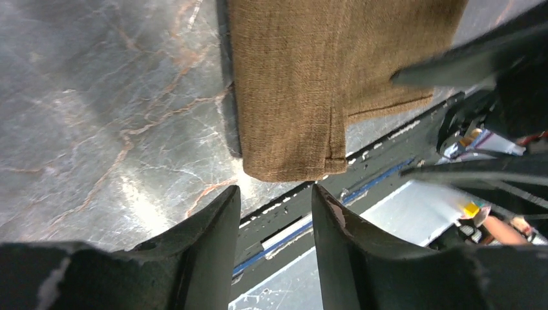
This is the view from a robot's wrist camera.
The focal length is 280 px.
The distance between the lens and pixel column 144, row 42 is 11.3 cm.
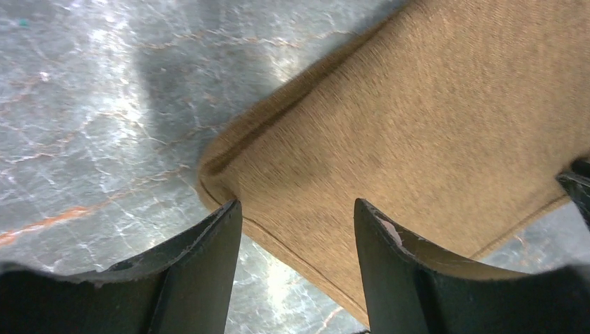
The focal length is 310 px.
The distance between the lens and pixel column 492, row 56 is 17.0 cm.
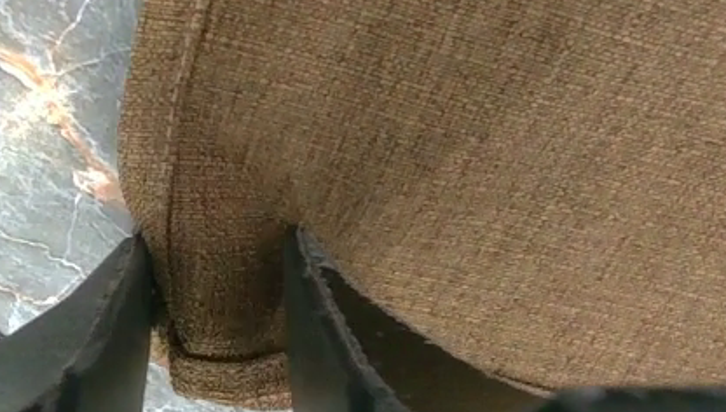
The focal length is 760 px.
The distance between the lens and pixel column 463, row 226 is 15.4 cm.
